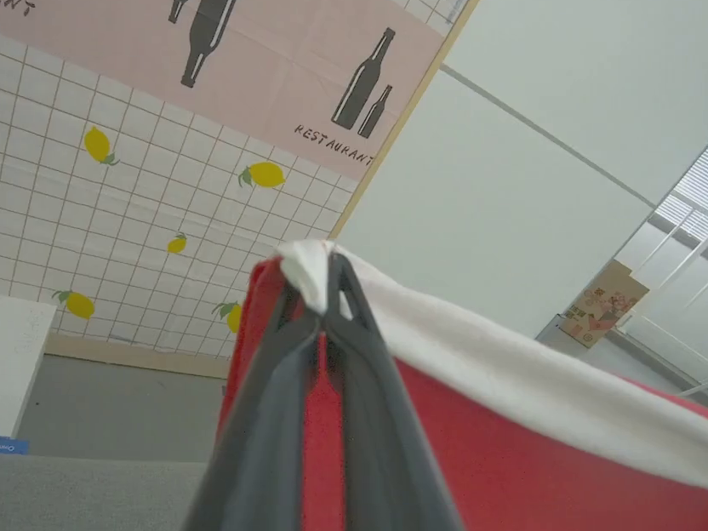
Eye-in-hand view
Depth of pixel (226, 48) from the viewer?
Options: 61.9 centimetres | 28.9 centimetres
61.9 centimetres
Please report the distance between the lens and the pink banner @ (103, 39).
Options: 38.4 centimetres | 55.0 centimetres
55.0 centimetres
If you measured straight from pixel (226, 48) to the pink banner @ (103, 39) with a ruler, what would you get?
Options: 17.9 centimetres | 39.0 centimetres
17.9 centimetres
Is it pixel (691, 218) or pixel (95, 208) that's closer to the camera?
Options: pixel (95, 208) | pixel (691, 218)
pixel (95, 208)
